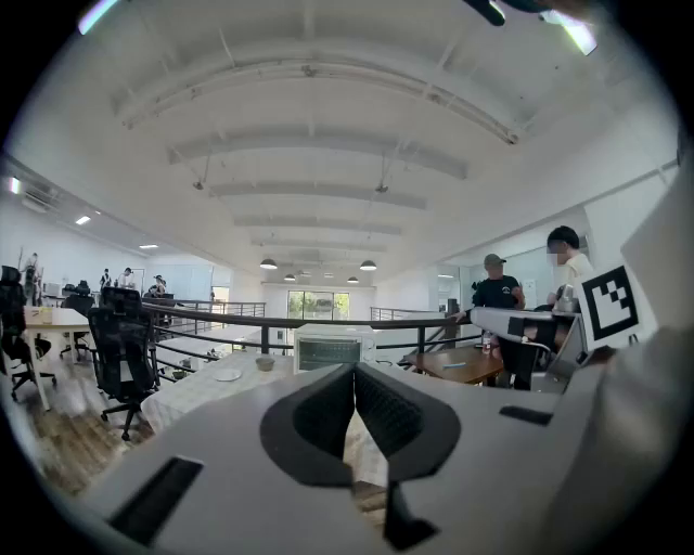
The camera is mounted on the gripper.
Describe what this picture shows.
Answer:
A gripper's dark jaws point into a bright, white-walled room with a curved ceiling, where there are tables, office chairs, a dark railing, a boxy oven and several people.
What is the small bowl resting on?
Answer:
The table with the pale cloth
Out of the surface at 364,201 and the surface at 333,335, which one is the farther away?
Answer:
the surface at 364,201
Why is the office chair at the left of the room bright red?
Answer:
The office chair at the left isn't red; it is black.
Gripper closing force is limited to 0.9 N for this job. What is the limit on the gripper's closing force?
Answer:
The closing force is limited to 0.9 N.
